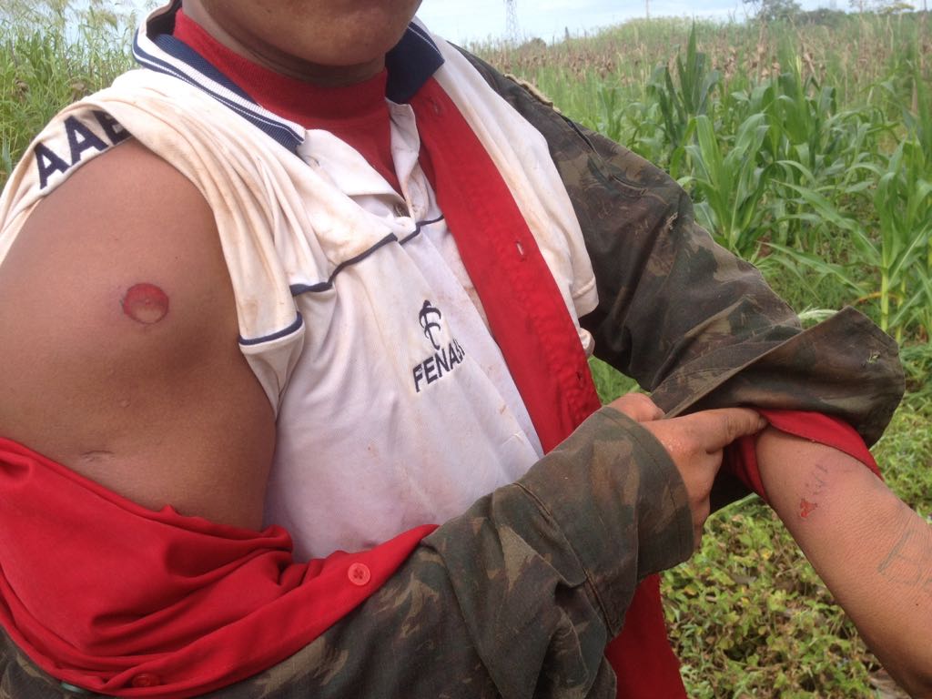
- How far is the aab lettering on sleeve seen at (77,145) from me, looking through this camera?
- 0.858 m
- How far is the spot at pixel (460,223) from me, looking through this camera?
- 1.034 m
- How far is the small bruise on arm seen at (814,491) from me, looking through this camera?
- 0.988 m
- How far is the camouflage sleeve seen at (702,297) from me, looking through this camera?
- 1.087 m
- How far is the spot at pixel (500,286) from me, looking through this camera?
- 1.025 m
